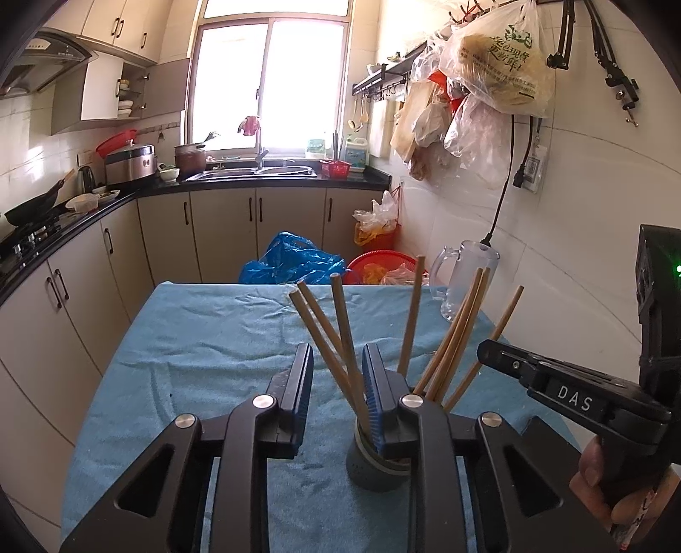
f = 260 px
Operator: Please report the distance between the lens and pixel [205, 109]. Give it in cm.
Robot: 141.3cm.
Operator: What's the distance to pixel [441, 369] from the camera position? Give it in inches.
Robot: It's roughly 7.9in from the lens.
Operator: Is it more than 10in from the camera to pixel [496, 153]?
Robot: yep
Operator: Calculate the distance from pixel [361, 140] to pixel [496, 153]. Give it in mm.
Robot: Looks like 1233mm.
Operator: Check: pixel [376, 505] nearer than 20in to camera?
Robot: yep
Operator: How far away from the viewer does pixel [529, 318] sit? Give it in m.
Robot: That's 0.502m.
